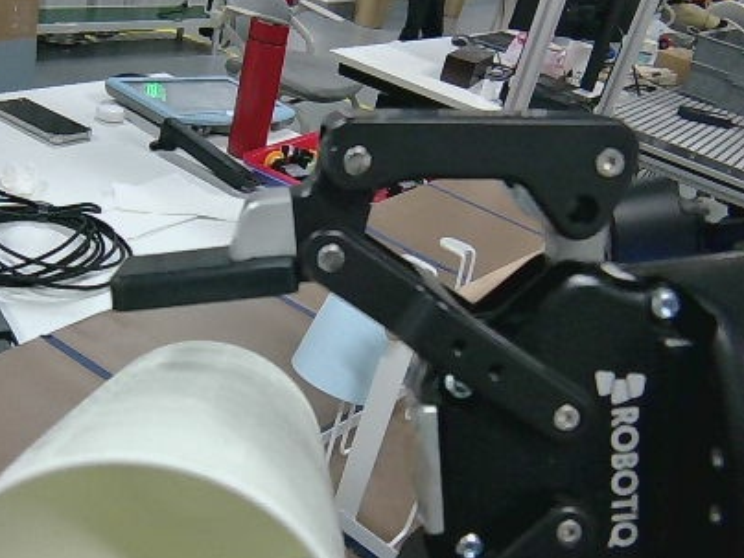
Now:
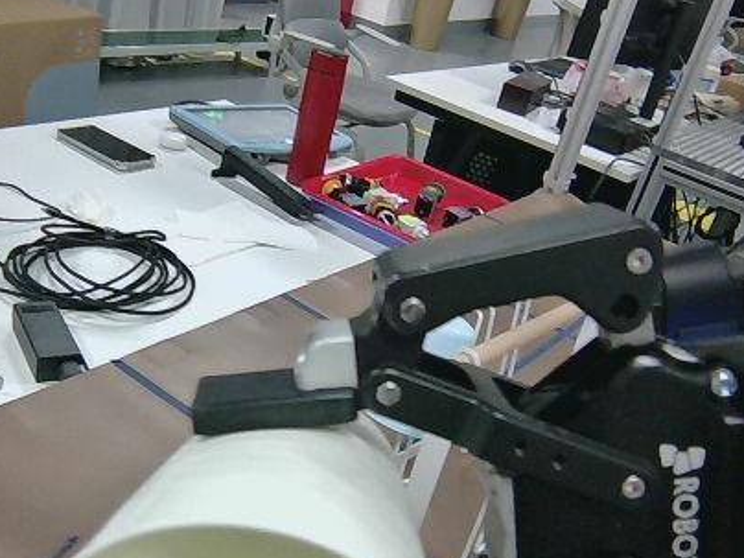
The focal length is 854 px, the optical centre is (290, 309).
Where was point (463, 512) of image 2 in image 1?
[406, 480]
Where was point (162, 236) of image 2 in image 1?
[98, 209]
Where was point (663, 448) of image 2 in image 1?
moved
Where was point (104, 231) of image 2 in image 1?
[36, 204]
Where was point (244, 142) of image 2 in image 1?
[183, 114]
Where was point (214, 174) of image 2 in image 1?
[152, 146]
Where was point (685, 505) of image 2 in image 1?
moved
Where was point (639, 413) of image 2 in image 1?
moved
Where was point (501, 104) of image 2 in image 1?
[444, 76]
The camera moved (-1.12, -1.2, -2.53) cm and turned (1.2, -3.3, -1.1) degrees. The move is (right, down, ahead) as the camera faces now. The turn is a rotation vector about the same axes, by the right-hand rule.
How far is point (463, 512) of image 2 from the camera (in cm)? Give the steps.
Match in image 1: (406, 480)
Lens distortion: small
Without the rotation = (406, 480) rotated by (-1.2, 3.3, 1.1) degrees = (454, 503)
Parallax in x = 454 − 463 = -9 px, too small to triangulate
Estimated depth ≈ 68.3 cm
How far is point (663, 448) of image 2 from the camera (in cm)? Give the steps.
Match in image 1: it moved, so can't triangulate
Estimated depth ≈ 19.4 cm
